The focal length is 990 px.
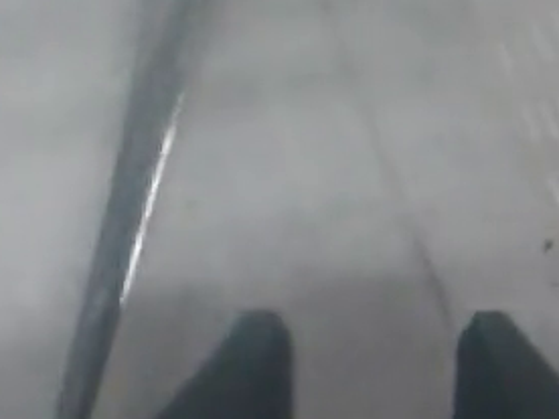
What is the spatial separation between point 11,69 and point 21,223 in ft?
0.080

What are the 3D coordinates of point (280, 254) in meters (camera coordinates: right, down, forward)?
(0.000, 0.007, 0.159)

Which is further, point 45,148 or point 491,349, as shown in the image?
point 45,148

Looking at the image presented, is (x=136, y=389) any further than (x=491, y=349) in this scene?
Yes

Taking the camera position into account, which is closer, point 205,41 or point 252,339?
point 252,339

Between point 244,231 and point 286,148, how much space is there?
0.58 inches

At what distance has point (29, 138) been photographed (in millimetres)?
163

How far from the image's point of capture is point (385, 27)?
152mm

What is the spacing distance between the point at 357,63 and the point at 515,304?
1.76 inches

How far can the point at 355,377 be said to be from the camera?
0.158m

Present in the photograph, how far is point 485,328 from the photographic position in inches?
4.49

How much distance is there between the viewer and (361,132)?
0.155 m

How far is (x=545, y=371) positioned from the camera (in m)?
0.100

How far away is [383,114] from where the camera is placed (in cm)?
15.4

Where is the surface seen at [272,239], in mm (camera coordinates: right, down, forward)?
(-1, 5, 159)

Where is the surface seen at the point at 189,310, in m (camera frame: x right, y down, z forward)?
(-0.014, 0.016, 0.162)

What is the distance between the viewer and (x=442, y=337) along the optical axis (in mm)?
155

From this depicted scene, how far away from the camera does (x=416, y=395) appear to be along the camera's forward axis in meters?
0.157

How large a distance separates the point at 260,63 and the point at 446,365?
0.182 feet
